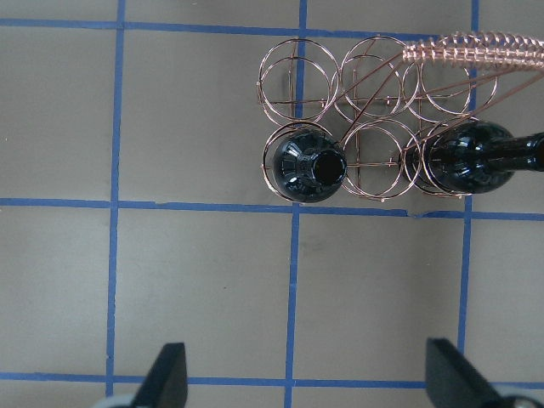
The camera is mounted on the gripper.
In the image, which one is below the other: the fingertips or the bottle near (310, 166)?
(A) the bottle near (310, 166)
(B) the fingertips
B

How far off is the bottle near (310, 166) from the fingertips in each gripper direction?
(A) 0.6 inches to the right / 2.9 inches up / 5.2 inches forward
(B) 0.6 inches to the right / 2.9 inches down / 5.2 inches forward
A

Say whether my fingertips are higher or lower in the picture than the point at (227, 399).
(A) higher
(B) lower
A

